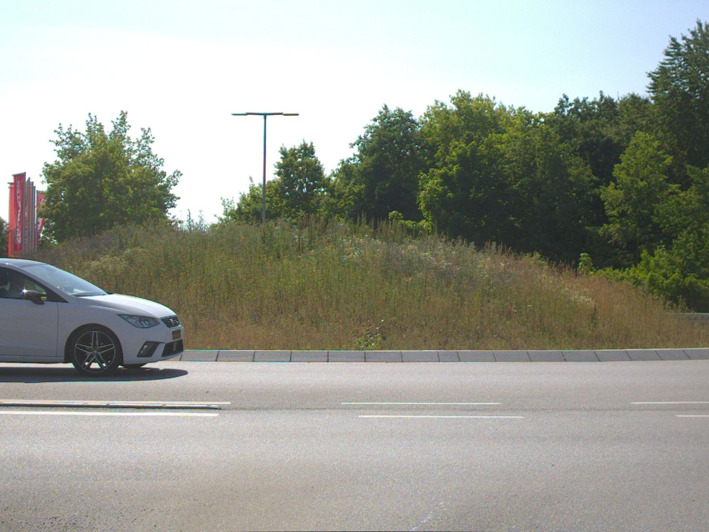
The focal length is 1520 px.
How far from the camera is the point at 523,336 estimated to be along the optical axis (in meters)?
26.3

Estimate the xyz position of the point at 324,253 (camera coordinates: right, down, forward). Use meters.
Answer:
(-0.63, -0.26, 32.07)

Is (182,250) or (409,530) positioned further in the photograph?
(182,250)

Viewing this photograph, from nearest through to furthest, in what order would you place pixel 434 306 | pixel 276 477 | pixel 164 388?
pixel 276 477
pixel 164 388
pixel 434 306

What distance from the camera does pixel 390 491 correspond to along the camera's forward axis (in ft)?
30.6

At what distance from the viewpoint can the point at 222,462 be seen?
10.5 meters

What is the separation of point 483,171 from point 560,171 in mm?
3789

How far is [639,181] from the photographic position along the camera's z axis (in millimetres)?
69448

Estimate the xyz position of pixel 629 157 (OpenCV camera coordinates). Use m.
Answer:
(13.49, -5.30, 74.52)

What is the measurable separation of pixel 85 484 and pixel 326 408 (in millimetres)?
5206

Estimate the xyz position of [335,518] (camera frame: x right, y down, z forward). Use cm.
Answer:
(-11, 135, 821)

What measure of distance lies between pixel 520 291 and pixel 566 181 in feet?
146

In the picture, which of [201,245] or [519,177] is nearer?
[201,245]

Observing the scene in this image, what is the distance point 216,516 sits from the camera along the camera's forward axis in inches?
326

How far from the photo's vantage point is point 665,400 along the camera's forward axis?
15800mm

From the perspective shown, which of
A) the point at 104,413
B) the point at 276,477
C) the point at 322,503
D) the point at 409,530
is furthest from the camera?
the point at 104,413

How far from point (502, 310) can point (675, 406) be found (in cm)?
1229

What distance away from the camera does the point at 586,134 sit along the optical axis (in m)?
79.3

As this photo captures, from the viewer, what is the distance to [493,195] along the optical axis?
72.3m

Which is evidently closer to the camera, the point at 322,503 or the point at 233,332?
the point at 322,503

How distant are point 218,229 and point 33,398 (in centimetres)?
1925

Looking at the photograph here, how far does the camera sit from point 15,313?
18.4 m

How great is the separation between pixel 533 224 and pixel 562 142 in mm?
4239
